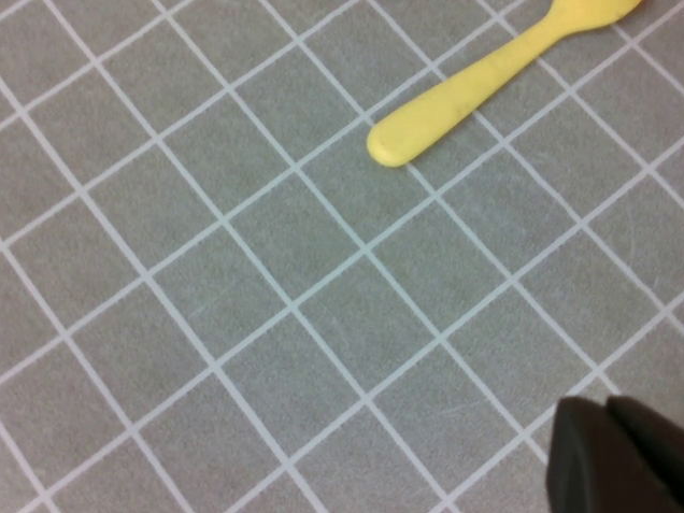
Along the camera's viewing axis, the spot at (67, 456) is 25cm out.
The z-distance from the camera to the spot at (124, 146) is 29cm.
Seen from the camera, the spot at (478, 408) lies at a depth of 26cm.
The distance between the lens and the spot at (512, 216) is 28cm.
